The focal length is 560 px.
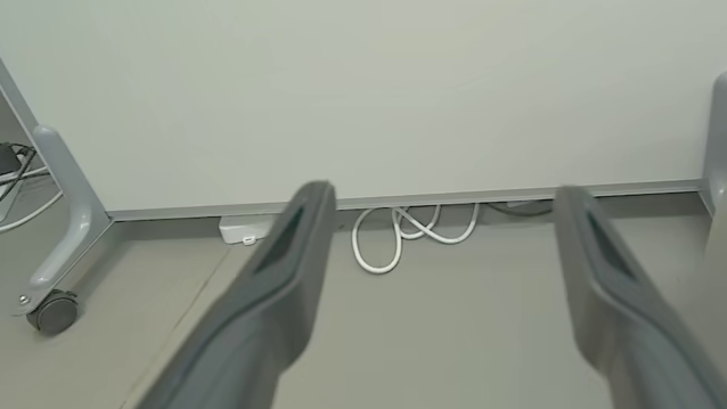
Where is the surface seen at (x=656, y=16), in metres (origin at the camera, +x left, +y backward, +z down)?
(-0.330, -0.577, -0.213)

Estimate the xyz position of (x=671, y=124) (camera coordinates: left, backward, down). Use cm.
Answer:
(-39.1, -65.5, -10.1)

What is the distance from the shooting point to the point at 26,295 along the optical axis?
0.858m

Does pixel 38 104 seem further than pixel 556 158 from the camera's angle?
Yes

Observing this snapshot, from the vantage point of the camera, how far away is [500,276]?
0.756 metres

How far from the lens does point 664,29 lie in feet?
1.912

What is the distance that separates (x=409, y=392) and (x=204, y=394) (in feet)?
2.032

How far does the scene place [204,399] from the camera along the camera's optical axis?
70 millimetres

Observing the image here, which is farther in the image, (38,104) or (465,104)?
(38,104)

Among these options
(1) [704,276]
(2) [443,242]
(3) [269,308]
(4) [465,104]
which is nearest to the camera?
(3) [269,308]

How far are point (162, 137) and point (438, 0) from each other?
0.451 m

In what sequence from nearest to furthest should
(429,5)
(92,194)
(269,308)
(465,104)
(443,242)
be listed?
(269,308) < (429,5) < (465,104) < (443,242) < (92,194)

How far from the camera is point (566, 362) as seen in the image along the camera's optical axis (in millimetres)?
625

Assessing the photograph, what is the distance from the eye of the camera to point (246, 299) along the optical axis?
0.084m

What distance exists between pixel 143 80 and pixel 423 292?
47.4cm

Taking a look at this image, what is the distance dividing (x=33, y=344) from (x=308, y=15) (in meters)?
0.616

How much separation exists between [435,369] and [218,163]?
0.434m

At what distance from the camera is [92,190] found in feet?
3.103

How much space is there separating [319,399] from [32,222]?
77.3 centimetres

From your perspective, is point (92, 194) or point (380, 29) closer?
point (380, 29)

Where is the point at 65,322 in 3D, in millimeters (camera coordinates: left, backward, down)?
(427, -879, 170)

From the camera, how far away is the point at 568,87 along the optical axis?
65.5 centimetres

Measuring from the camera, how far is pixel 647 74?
0.622 meters
